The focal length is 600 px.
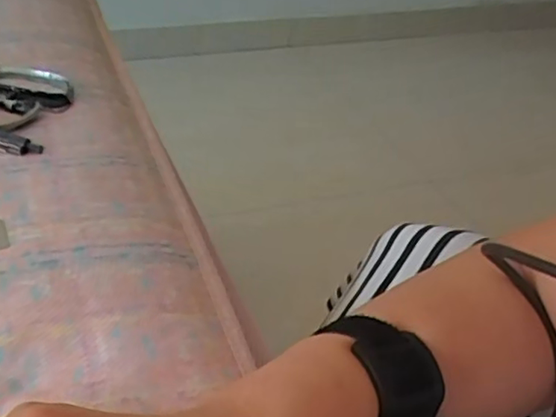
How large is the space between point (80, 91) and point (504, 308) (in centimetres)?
35.9

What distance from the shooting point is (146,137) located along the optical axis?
0.465 metres

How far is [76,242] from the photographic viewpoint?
1.090 ft

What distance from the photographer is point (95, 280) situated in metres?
0.310

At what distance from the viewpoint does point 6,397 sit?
0.253 m

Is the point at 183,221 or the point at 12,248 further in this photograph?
the point at 183,221

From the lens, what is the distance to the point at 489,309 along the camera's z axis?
302 mm

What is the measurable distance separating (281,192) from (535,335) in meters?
1.215

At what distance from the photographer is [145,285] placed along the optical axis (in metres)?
0.317

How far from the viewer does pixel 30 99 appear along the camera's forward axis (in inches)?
17.79

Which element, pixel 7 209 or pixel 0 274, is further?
pixel 7 209

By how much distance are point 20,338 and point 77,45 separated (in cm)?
36.7

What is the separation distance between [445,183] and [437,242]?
1.237 metres

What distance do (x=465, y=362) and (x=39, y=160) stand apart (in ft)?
0.945

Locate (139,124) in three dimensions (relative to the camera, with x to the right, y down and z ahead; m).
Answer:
(-0.114, -0.069, 0.484)

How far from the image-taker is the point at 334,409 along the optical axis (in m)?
0.237

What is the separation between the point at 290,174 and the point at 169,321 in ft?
3.884

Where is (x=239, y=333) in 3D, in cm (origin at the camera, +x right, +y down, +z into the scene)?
(-2.1, 6.8, 32.4)

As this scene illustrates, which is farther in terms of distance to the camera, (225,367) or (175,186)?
(175,186)

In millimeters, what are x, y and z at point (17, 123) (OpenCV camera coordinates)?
(-191, -63, 425)

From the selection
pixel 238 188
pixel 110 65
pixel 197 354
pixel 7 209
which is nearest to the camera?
pixel 197 354

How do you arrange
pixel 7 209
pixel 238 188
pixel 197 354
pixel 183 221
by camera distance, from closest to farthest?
pixel 197 354, pixel 7 209, pixel 183 221, pixel 238 188

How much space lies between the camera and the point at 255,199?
1.481 m
